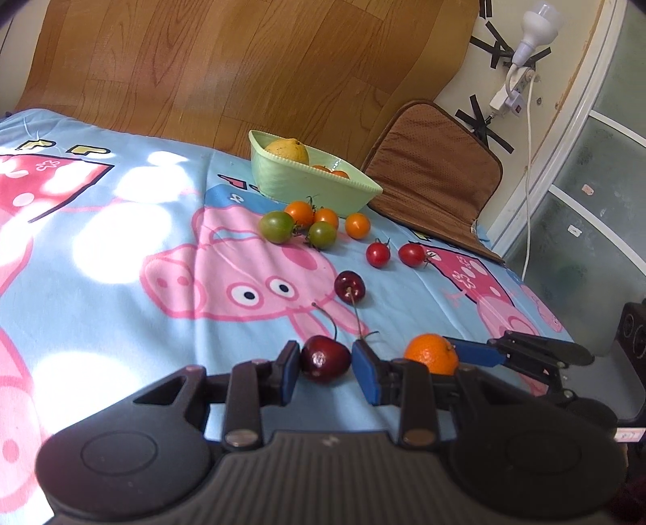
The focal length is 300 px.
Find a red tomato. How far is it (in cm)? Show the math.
Pixel: (411, 254)
Endpoints: (405, 244), (420, 264)
Size in the image = √((420 - 405)² + (264 - 244)²) = 25 px
Physical size ≈ 3.0 cm
Distance from the camera = focal length · physical size / size in the image = 300 · 3.0 / 25 = 36.0 cm
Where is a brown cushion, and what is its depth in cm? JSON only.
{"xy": [436, 174], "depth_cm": 60.2}
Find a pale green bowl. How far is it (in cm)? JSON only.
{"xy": [281, 179], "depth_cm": 32.2}
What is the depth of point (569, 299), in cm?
58.9
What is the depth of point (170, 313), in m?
0.15
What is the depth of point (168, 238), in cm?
20.1
